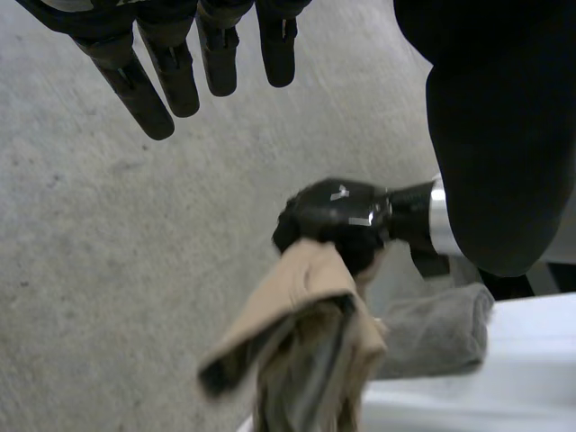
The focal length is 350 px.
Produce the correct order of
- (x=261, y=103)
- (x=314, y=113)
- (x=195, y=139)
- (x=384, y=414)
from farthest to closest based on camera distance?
1. (x=314, y=113)
2. (x=261, y=103)
3. (x=195, y=139)
4. (x=384, y=414)

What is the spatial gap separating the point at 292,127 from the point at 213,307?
60.4 cm

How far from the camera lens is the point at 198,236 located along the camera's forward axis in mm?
755

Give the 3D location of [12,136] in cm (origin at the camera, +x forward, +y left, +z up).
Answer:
(57.5, 45.5, 13.6)

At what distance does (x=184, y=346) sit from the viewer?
0.671m

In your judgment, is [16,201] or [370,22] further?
[370,22]

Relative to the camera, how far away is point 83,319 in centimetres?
57.0

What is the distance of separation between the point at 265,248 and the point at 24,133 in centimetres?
52.6

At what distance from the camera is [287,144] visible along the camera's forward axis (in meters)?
1.041

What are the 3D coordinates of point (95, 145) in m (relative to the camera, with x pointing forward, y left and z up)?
(0.662, 0.364, 0.139)

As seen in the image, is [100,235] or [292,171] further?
[292,171]

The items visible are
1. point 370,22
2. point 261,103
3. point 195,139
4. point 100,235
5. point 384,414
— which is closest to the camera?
point 384,414

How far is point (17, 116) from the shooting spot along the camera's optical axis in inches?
23.14

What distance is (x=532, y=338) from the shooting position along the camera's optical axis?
0.541 metres

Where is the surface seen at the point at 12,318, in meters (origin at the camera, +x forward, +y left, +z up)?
(0.511, 0.404, -0.145)

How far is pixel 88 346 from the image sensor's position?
564mm

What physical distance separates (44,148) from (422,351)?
721 mm

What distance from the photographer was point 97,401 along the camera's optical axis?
0.554 m

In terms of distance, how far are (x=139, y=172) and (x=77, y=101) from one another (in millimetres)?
169

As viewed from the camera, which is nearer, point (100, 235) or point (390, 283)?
point (100, 235)

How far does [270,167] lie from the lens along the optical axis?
3.167 feet

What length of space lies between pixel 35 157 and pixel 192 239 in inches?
12.12

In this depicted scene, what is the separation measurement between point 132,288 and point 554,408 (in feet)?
2.117
